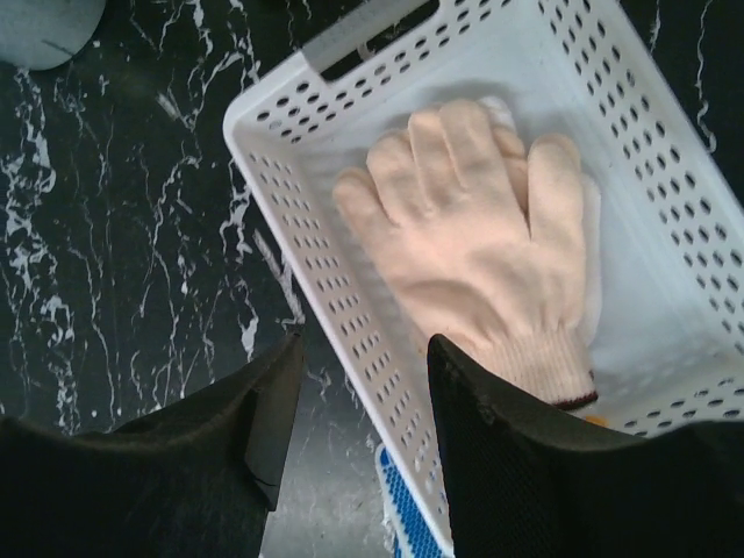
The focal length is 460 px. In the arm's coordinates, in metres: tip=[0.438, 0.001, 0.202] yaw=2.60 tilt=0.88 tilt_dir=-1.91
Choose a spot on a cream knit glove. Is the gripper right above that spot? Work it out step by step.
Cream knit glove: pixel (484, 276)
Spot straight below the gripper: (422, 313)
Gap right in the picture: about 0.038 m
Gap up in the picture: about 0.024 m
Picture right, in the arm's axes = (cos(yaw), sin(yaw)) = (cos(2.60), sin(2.60)) = (-0.857, 0.516)
Picture up, in the arm's axes = (-sin(yaw), cos(yaw)) = (-0.516, -0.857)
Move = gap right * picture right + gap up * picture up = 0.038 * (-0.857, 0.516) + 0.024 * (-0.516, -0.857) = (-0.045, -0.001) m
Goal = tip + move = (0.438, 0.001) + (-0.045, -0.001) = (0.393, 0.000) m
Length of the move = sqrt((-0.045)^2 + (-0.001)^2) = 0.045 m
Lined up (within 0.02 m)? 0.045 >= 0.02, so no
